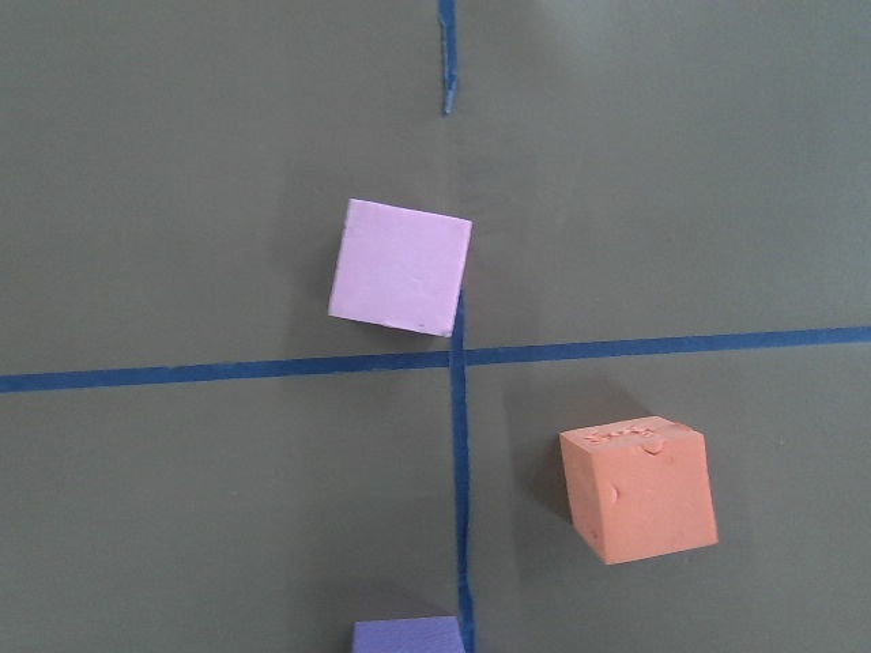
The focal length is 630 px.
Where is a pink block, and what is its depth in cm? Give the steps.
Location: (400, 265)
Opposite edges: (339, 256), (460, 279)
Span in the image = sqrt((460 - 339)**2 + (279 - 256)**2) = 123 px
Actual span ~ 6.5 cm
Distance = focal length * actual span / span in the image = 630 * 6.5 / 123 = 33.3 cm
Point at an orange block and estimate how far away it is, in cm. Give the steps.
Location: (636, 472)
Opposite edges: (569, 500), (707, 478)
Span in the image = sqrt((707 - 569)**2 + (500 - 478)**2) = 140 px
Actual span ~ 8.0 cm
Distance = focal length * actual span / span in the image = 630 * 8.0 / 140 = 36.0 cm
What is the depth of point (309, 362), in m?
0.39
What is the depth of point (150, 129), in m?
0.38
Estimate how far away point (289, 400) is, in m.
0.39
